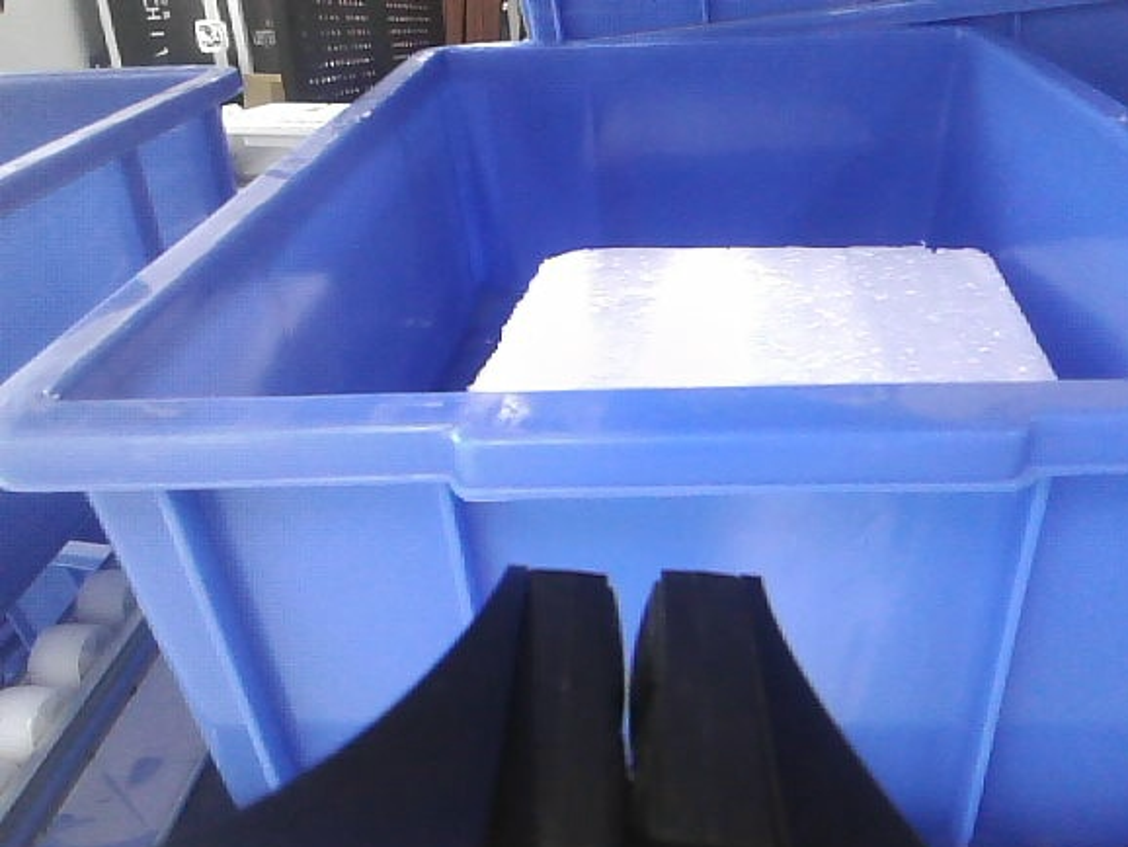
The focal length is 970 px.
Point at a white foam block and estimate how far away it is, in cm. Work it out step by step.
Pixel: (613, 317)
Edges: (510, 320), (1020, 310)
Apparent span = sqrt((1020 - 510)^2 + (320 - 310)^2) = 510 px
Real span ≈ 23.7 cm
Distance = focal length * real span / apparent span = 970 * 23.7 / 510 = 45.1 cm
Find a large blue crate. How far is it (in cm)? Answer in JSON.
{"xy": [1004, 566], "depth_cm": 24.0}
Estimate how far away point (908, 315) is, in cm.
44.7
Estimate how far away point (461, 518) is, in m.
0.23
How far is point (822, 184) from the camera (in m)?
0.63
